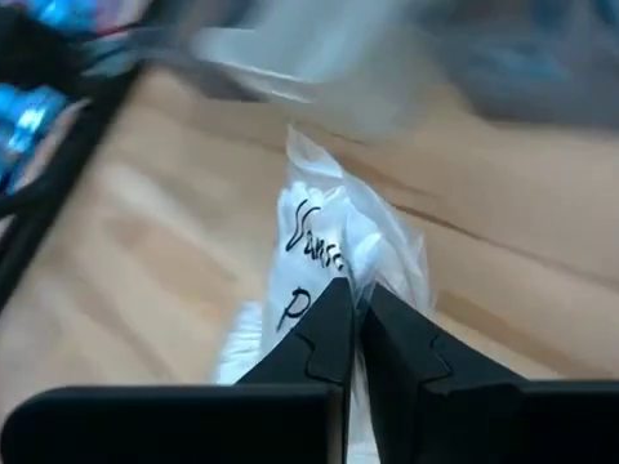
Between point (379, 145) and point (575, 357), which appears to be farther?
point (379, 145)

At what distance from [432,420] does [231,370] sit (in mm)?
234

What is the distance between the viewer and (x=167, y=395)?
0.118ft

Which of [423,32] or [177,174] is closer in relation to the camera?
[423,32]

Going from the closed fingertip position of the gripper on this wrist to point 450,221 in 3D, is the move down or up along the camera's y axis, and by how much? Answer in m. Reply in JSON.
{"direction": "up", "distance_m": 0.024}

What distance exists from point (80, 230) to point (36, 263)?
8.8 cm

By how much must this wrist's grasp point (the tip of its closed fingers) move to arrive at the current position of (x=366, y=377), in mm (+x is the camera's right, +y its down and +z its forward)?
(0, 16, -12)

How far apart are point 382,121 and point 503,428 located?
0.238 meters

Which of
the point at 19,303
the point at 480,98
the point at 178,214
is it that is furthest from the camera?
the point at 19,303

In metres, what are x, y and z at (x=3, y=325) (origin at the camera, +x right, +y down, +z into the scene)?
(-0.359, 0.109, 0.498)

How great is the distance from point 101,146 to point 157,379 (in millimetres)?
327

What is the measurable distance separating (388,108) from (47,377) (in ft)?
1.301

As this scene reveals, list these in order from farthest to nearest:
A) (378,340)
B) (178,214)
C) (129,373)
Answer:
(178,214)
(129,373)
(378,340)

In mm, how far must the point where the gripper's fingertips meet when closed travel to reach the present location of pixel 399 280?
12

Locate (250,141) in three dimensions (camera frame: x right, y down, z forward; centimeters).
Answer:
(-4.9, -7.6, 35.2)

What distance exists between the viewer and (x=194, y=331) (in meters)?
0.311

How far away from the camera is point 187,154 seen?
0.402 metres

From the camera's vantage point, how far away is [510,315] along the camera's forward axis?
194 mm

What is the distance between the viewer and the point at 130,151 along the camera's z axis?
469 mm

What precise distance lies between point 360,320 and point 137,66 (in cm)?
54.6

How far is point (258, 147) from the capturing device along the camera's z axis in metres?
0.344

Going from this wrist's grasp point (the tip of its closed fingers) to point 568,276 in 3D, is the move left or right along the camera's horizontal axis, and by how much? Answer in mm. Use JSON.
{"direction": "right", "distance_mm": 103}

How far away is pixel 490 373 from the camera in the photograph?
0.061 metres

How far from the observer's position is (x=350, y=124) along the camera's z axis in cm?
25.5

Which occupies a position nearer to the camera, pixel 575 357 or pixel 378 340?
pixel 378 340

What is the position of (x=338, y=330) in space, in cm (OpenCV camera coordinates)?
(0.5, 1.8, 7.7)

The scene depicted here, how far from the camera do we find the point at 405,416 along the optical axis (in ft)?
0.237
